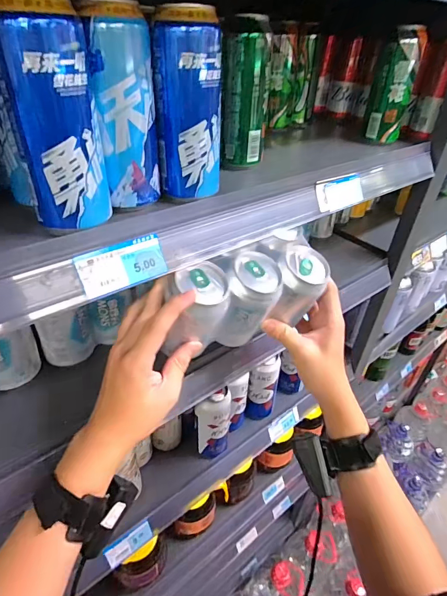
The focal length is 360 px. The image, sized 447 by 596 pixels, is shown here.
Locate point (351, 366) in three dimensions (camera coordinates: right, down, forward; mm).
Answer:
(326, 174, 924)

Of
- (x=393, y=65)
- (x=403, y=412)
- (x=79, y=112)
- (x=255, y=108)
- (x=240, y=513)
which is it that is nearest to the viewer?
(x=79, y=112)

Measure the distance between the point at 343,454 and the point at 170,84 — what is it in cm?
42.6

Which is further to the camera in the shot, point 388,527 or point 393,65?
point 393,65

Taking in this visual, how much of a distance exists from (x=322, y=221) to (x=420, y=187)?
20.0 centimetres

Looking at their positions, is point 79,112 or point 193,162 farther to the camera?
point 193,162

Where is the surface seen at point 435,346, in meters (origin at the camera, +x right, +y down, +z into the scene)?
(0.913, 0.211, 1.566)

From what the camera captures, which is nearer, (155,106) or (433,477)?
(155,106)

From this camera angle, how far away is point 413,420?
188.3 cm

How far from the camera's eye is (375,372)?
1301mm

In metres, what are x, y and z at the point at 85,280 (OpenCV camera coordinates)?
(-0.115, -0.015, 0.302)

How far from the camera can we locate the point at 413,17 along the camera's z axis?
621 millimetres

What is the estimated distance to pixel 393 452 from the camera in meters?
1.706

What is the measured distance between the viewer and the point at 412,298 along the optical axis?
3.333ft

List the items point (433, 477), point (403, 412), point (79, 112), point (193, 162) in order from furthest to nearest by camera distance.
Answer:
point (403, 412) → point (433, 477) → point (193, 162) → point (79, 112)

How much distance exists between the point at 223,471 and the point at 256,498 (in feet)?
1.055

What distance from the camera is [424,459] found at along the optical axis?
5.275 ft

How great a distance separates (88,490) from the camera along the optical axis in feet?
1.063

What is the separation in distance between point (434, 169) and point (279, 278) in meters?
0.422

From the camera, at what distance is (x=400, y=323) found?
3.446 feet

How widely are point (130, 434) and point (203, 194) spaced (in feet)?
0.822

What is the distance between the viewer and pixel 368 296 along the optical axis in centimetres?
80.6

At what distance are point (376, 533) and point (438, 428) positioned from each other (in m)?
1.788
